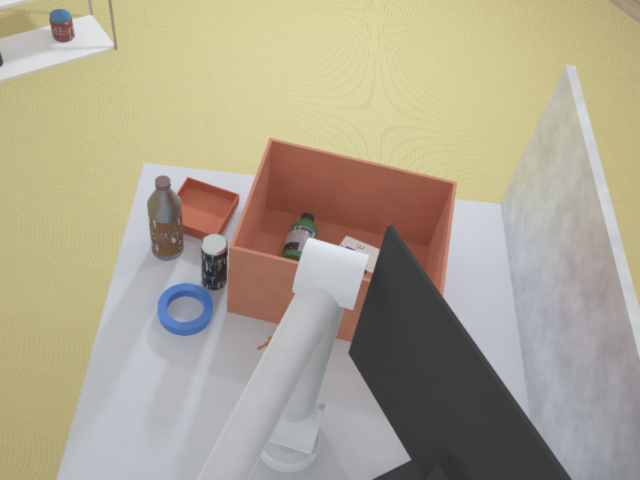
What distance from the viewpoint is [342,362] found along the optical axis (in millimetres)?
1461

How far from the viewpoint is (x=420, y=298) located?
39.74 inches

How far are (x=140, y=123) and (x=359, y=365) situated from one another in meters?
1.732

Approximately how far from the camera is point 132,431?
1323 mm

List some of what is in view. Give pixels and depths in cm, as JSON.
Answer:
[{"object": "bottle", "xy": [165, 221], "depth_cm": 145.5}]

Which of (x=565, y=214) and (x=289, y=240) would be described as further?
(x=289, y=240)

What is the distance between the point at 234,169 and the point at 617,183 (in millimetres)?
1478

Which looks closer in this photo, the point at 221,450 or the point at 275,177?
the point at 221,450

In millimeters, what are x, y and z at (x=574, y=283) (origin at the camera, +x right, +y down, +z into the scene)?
(455, 78, 1299)

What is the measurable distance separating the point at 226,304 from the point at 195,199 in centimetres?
29.2

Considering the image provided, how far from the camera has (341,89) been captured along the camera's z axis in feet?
9.732

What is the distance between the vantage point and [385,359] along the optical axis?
46.52 inches

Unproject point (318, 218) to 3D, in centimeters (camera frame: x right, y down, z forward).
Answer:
(-0.3, -4.9, 167.0)

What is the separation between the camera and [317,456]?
52.58 inches

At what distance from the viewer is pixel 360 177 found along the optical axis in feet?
5.048

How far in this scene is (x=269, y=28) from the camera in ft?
10.354

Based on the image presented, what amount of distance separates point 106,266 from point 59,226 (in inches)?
9.04

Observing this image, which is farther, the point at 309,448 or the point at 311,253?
the point at 309,448
